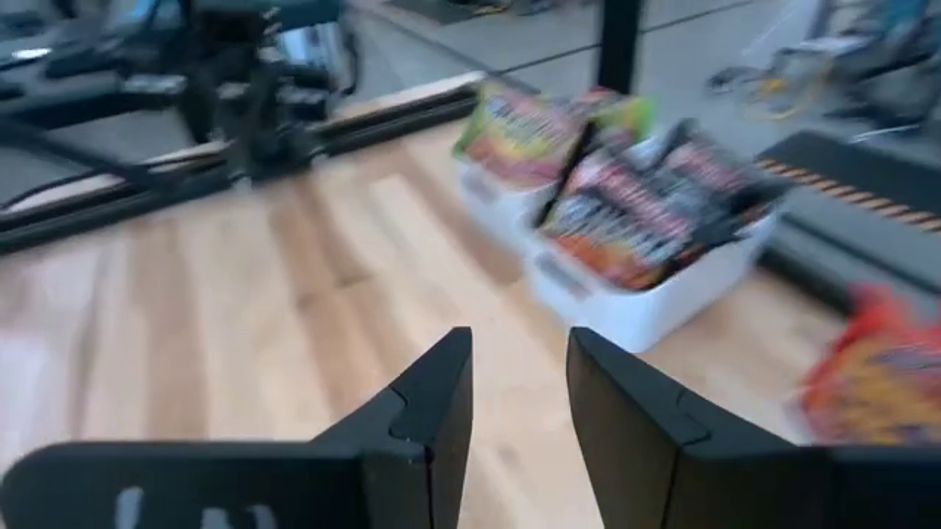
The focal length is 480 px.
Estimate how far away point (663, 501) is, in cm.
6.1
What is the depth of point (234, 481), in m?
0.035
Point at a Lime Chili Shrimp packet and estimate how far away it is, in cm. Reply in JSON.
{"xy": [635, 221], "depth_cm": 36.3}
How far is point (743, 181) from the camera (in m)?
0.394
